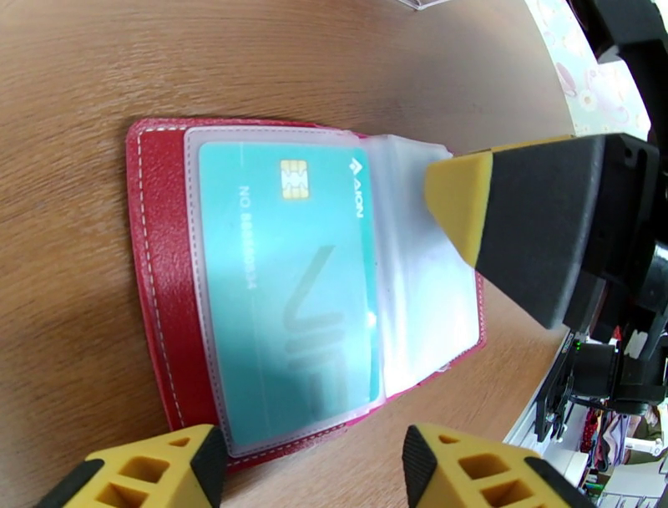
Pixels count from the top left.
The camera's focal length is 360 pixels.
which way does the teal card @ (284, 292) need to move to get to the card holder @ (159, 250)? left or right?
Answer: left
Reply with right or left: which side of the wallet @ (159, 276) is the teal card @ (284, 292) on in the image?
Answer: right
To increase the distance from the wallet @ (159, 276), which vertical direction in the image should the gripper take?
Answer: down
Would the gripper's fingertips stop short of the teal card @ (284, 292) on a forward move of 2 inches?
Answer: No.
